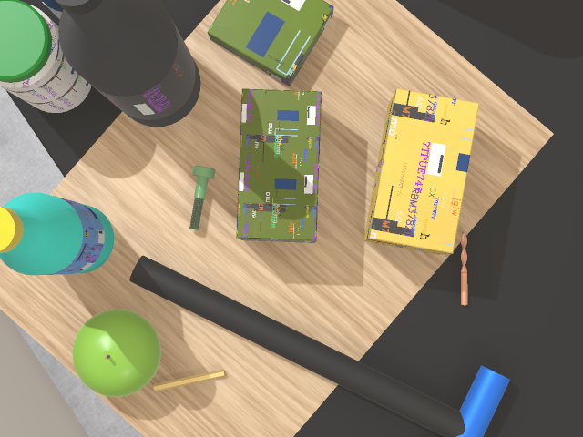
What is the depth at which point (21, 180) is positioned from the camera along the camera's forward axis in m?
1.683

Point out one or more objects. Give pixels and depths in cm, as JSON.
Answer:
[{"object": "box", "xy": [271, 33], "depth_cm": 79.5}]

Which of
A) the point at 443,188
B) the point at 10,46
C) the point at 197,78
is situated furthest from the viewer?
the point at 197,78

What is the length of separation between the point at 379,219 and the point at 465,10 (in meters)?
0.219

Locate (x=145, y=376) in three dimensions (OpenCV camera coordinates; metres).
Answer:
(-0.118, 0.128, 0.761)

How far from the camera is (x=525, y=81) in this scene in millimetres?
819

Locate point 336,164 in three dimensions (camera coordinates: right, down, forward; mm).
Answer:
(39, -47, 817)

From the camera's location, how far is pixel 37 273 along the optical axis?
0.675 m

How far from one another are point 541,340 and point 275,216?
0.852ft

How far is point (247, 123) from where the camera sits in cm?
74.3

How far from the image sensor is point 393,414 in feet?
2.645

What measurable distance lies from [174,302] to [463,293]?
24.6 cm

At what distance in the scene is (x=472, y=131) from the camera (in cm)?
73.8

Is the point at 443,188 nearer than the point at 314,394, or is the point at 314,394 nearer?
the point at 443,188

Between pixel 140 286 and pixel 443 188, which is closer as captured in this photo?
pixel 443 188

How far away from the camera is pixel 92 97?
0.824 meters

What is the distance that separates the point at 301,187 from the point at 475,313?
19.7 centimetres

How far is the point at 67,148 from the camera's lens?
0.822 metres
